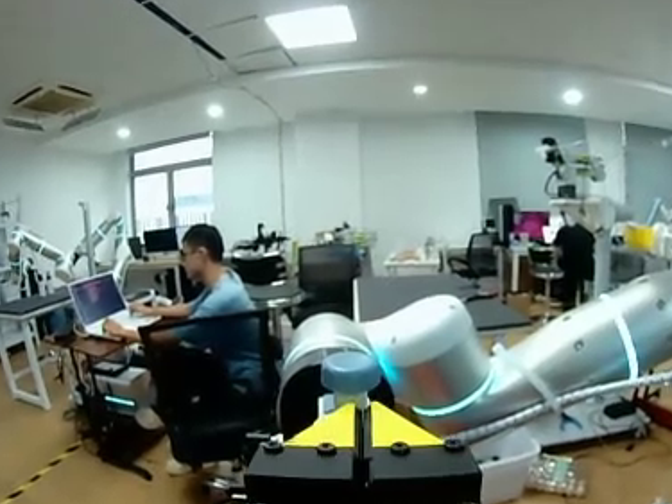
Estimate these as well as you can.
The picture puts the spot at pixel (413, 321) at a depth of thirty-six centimetres.
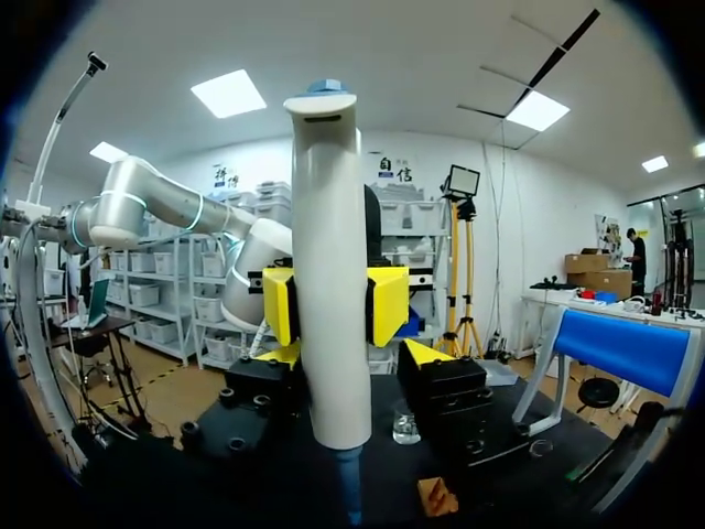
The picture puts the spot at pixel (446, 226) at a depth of one hundred seventy-eight centimetres.
